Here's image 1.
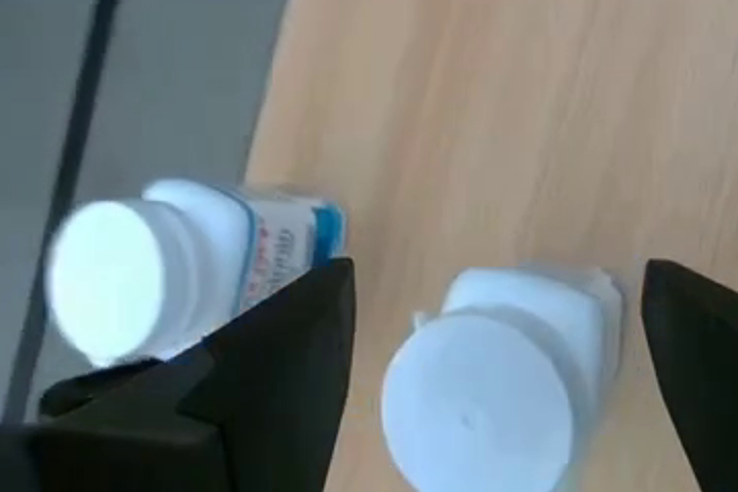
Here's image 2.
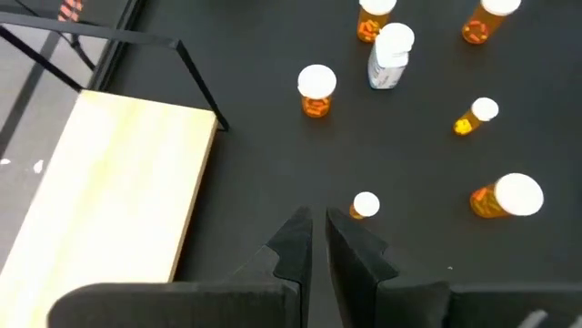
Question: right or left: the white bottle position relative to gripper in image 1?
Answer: left

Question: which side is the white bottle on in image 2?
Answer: right

